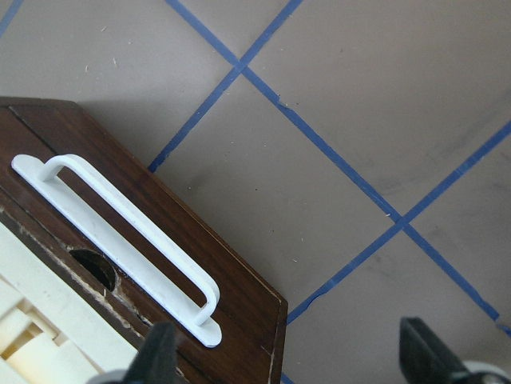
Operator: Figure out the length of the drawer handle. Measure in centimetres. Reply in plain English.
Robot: 16.4 cm end to end.
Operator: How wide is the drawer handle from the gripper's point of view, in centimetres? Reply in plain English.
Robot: It measures about 3.9 cm.
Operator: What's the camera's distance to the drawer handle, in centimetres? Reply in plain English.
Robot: I'd estimate 27.8 cm.
